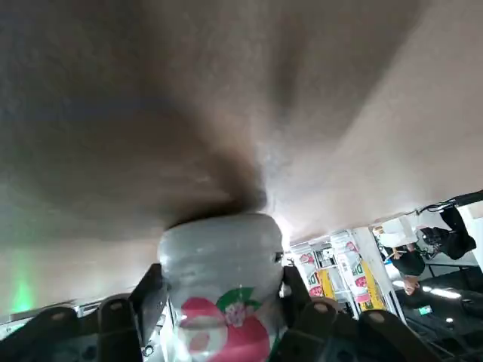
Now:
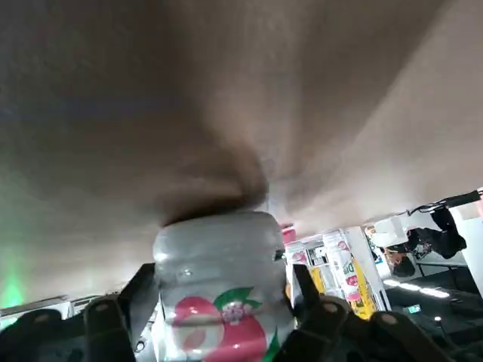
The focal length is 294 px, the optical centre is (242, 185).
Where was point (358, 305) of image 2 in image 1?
[367, 306]
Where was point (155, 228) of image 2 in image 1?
[158, 232]
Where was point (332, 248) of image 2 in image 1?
[340, 249]
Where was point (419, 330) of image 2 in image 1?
on the gripper
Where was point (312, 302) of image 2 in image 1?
on the gripper
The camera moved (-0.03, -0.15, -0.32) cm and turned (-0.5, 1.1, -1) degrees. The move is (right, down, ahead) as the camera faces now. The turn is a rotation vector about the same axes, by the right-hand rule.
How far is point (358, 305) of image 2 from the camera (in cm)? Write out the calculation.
In image 1: (367, 306)
Lens distortion: small
Corrected for the turn = (367, 306) rotated by (0.5, -1.1, 1) degrees = (358, 304)
Parallax in y = 304 - 305 = -1 px, too small to triangulate
Depth ~ 84.1 cm
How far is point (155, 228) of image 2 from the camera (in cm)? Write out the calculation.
In image 1: (158, 232)
Lens distortion: small
Corrected for the turn = (158, 232) rotated by (0.5, -1.1, 1) degrees = (151, 228)
Parallax in x = 151 - 155 = -4 px, too small to triangulate
Depth ~ 15.9 cm
